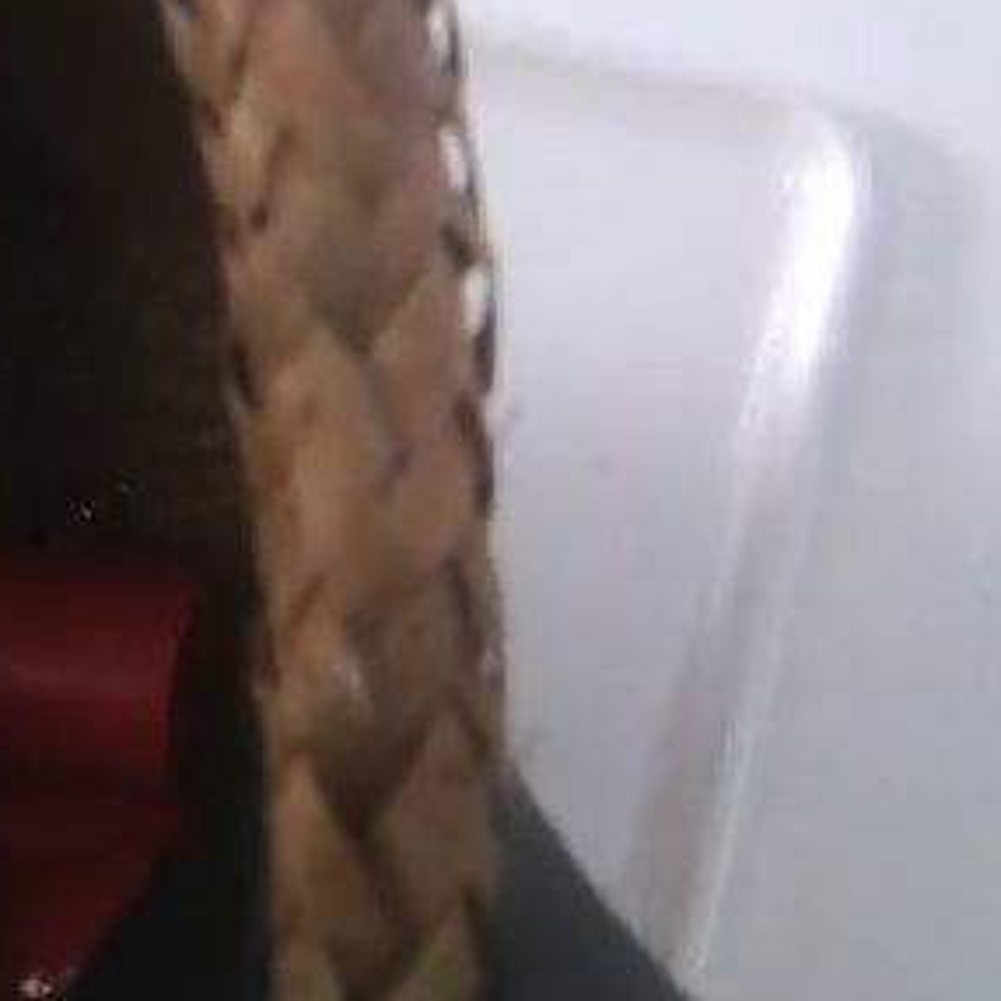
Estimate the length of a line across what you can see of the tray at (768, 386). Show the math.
Physical span: about 20.2 cm
Edge pixels: (668, 83), (713, 932)
Span in the image = sqrt((713 - 668)^2 + (932 - 83)^2) = 850 px
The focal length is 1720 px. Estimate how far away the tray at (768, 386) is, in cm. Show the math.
Distance = focal length * physical span / span in the image = 1720 * 20.2 / 850 = 40.9 cm
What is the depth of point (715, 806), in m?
0.358
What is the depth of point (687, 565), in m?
0.377
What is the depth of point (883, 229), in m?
0.405
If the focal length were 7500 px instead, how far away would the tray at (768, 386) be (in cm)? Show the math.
Distance = focal length * physical span / span in the image = 7500 * 20.2 / 850 = 178.2 cm
